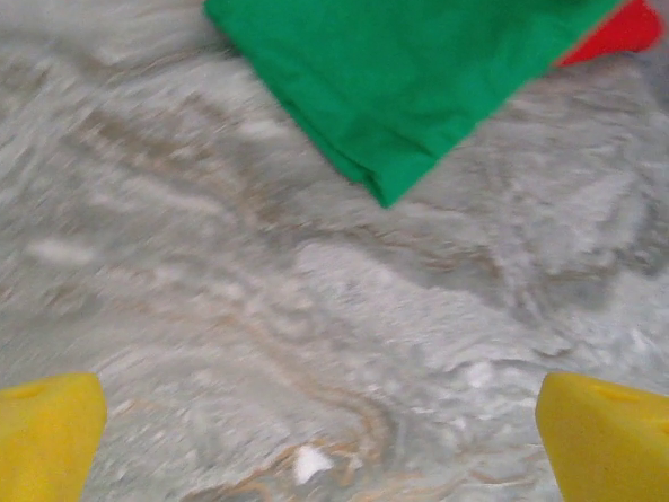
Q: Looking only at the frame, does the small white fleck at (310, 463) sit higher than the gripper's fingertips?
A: no
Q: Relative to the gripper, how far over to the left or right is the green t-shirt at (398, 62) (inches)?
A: 2.3 inches right
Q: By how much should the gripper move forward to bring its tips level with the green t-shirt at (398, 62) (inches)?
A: 11.1 inches
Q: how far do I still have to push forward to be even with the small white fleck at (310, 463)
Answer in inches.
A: 3.7 inches
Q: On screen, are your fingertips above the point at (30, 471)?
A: yes
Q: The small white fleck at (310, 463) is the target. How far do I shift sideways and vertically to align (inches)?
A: 0.2 inches left, 5.8 inches down
